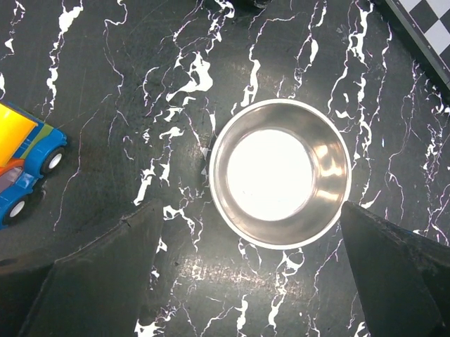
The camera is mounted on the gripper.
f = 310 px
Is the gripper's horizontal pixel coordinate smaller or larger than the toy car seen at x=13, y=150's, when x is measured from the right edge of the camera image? Smaller.
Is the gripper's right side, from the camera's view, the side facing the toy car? No.
